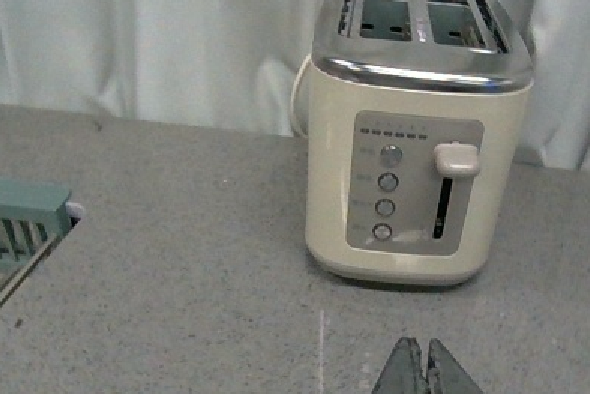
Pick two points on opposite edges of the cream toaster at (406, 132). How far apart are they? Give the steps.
True size ≈ 14.2 cm
Endpoints: (308, 124), (516, 141)
Apparent size = √((516 − 308)² + (141 − 124)²) = 209 px
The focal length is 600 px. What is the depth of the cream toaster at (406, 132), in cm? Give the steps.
Distance = focal length × true size / apparent size = 600 × 14.2 / 209 = 40.8 cm
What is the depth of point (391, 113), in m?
0.384
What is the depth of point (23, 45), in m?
0.661
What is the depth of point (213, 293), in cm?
46.4
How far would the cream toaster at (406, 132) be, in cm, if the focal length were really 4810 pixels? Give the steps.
Distance = focal length × true size / apparent size = 4810 × 14.2 / 209 = 326.8 cm
